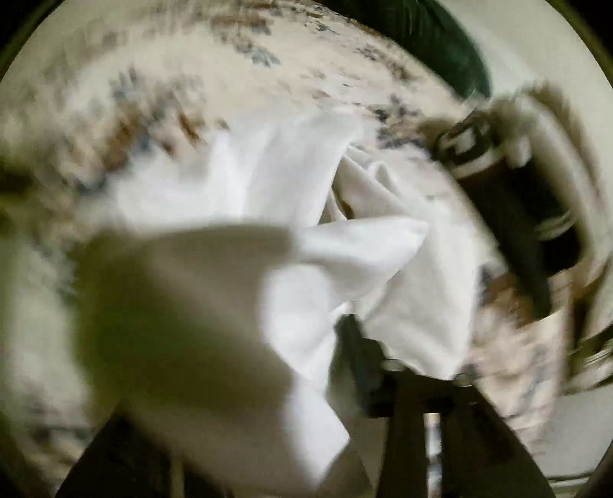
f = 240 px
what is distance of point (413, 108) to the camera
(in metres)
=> 0.275 metres.
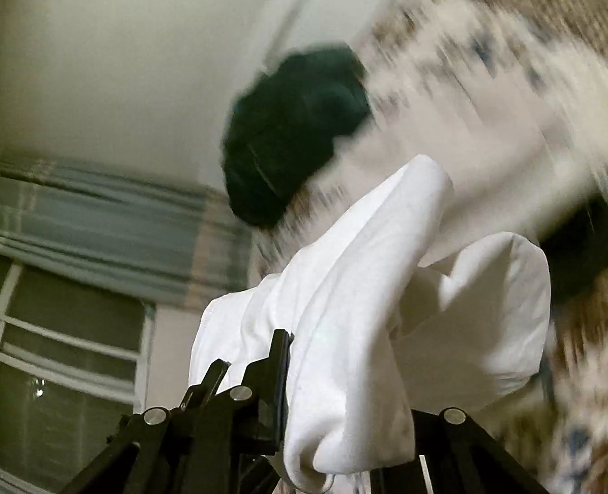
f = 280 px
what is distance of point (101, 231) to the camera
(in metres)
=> 1.626 metres.
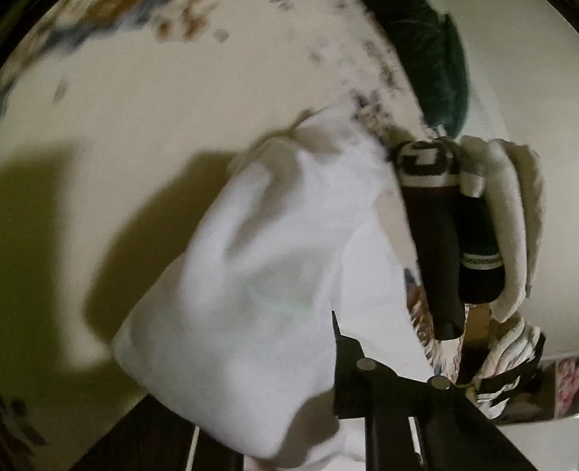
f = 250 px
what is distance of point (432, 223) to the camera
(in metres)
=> 0.291 metres.
